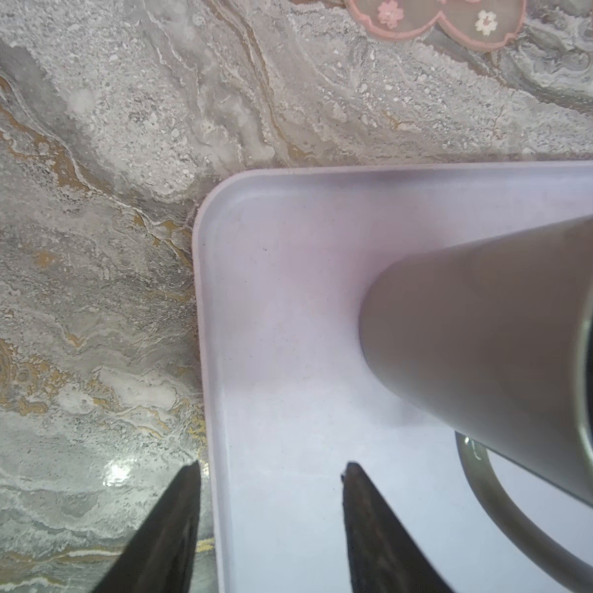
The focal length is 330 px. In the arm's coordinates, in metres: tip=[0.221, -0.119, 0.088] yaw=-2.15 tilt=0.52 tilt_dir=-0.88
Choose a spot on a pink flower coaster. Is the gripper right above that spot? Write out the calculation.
Pink flower coaster: at (481, 23)
Spot straight below the gripper: (243, 399)
Error right in the picture ~ 0.145 m
Error up in the picture ~ 0.205 m
Picture right, in the arm's axes = (cos(yaw), sin(yaw)) = (cos(-2.15), sin(-2.15)) = (-0.547, -0.837)
Picture up, in the arm's axes = (-sin(yaw), cos(yaw)) = (0.837, -0.547)
Move = error right * picture right + error up * picture up = 0.145 * (-0.547, -0.837) + 0.205 * (0.837, -0.547) = (0.092, -0.233) m
Target = tip + move = (0.221, -0.119) + (0.092, -0.233) = (0.313, -0.352) m
Distance to move = sqrt(0.092**2 + (-0.233)**2) = 0.251 m
Lined up (within 0.02 m)? 0.251 >= 0.02, so no
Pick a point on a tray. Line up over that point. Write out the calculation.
Tray: at (297, 235)
Spot straight below the gripper: (243, 399)
Error right in the picture ~ 0.029 m
Error up in the picture ~ 0.081 m
Picture right, in the arm's axes = (cos(yaw), sin(yaw)) = (cos(-2.15), sin(-2.15)) = (-0.547, -0.837)
Picture up, in the arm's axes = (-sin(yaw), cos(yaw)) = (0.837, -0.547)
Move = error right * picture right + error up * picture up = 0.029 * (-0.547, -0.837) + 0.081 * (0.837, -0.547) = (0.052, -0.069) m
Target = tip + move = (0.221, -0.119) + (0.052, -0.069) = (0.273, -0.188) m
Distance to move = sqrt(0.052**2 + (-0.069)**2) = 0.086 m
Lined up to begin with (within 0.02 m)? 0.086 >= 0.02, so no
